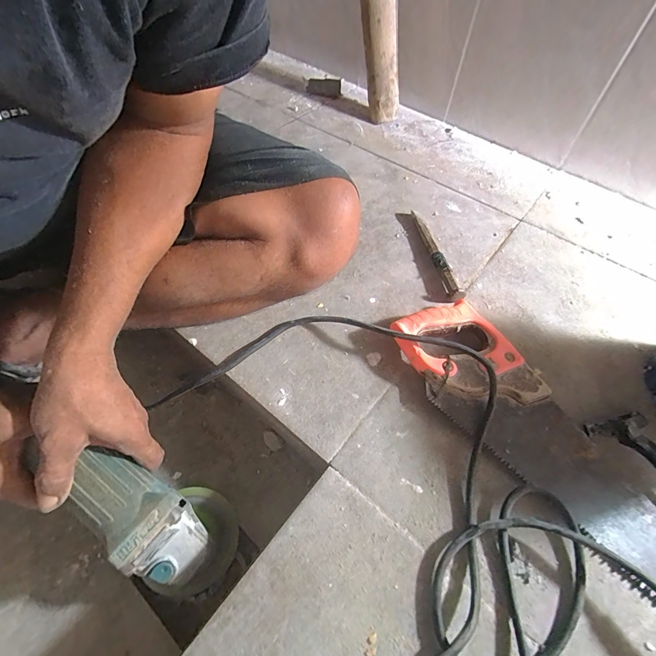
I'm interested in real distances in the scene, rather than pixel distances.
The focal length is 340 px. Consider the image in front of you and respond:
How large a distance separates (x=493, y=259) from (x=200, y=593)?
1.854ft

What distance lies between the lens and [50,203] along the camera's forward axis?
298mm

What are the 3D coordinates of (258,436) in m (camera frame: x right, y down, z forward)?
(-0.090, 0.141, 0.448)

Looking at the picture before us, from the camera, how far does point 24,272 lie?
420mm

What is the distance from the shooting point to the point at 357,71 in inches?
32.28

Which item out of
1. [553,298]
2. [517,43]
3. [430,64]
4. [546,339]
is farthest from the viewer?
[430,64]

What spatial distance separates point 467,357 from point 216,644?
345 mm

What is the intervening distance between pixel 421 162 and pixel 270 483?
615mm

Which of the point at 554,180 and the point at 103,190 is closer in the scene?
the point at 103,190

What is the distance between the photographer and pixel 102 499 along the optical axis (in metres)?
0.309

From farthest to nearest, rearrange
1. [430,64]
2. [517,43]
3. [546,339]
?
[430,64] → [517,43] → [546,339]

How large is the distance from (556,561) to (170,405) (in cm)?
45.6

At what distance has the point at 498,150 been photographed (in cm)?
69.3

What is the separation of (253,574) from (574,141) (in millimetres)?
820

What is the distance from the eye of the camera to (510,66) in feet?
2.080

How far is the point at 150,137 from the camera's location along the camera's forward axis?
0.295m

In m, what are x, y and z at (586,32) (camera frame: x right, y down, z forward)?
(0.409, -0.468, 0.546)

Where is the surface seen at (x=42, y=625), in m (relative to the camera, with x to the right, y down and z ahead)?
(-0.280, 0.293, 0.339)

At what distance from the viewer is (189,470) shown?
16.77 inches

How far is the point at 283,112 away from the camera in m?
0.769

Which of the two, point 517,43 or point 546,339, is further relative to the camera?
point 517,43

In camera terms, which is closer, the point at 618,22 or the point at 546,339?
the point at 546,339

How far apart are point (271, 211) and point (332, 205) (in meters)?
0.061
